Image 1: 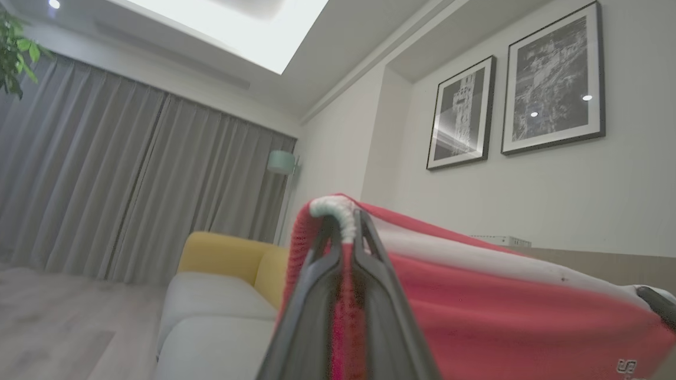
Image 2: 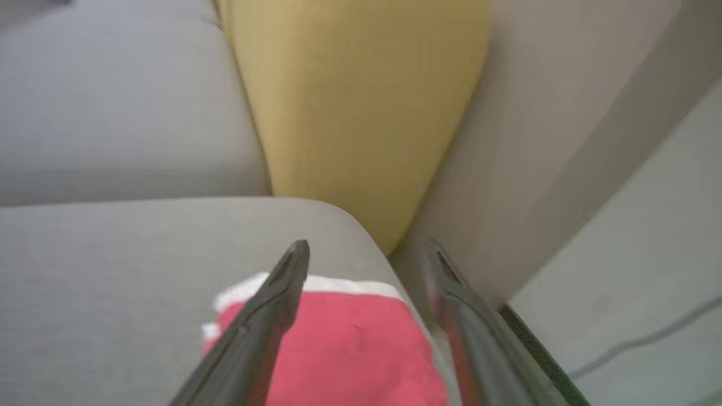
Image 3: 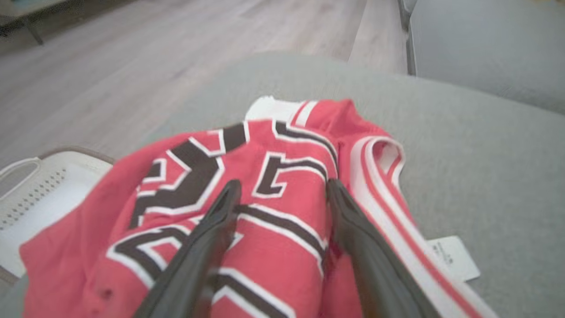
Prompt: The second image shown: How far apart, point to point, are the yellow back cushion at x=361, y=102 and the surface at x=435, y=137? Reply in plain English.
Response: Estimated: 0.14 m.

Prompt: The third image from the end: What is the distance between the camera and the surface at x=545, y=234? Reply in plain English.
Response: That's 1.12 m.

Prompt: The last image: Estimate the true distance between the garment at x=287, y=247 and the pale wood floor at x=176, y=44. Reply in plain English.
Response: ~1.29 m

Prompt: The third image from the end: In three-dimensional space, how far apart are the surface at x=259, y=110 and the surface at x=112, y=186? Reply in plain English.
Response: 1.78 m or so.

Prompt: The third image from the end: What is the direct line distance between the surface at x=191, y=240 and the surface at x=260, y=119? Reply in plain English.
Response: I'd say 1.80 m.

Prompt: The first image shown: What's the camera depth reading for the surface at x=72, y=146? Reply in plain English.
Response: The depth is 2.78 m.

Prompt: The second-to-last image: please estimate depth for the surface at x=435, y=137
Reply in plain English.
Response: Estimated at 0.45 m.

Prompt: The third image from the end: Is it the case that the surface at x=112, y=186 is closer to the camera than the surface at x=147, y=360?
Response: Nope

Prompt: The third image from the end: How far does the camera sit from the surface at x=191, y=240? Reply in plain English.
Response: It's 2.46 m away.

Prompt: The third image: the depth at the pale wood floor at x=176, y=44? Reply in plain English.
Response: 1.06 m, roughly.

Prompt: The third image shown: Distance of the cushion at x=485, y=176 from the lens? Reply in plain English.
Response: 0.17 m or so.

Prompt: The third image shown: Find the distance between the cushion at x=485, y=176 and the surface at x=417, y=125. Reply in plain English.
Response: ~0.07 m

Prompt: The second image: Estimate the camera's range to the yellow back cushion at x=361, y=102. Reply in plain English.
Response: 0.38 m from the camera.

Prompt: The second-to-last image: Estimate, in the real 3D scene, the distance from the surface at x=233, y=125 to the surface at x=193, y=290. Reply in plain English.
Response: ~0.41 m

